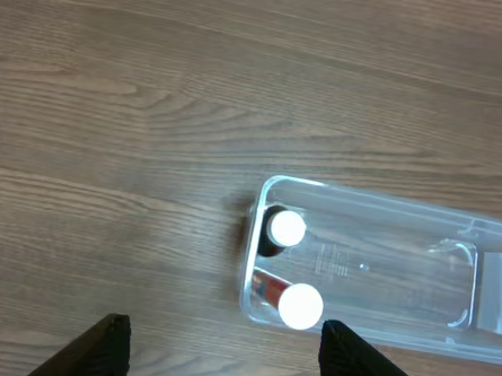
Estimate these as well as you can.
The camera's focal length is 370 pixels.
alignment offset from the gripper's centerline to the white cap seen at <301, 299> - right by 59 mm and down by 113 mm
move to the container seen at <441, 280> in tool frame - right by 266 mm, down by 207 mm and forward by 288 mm
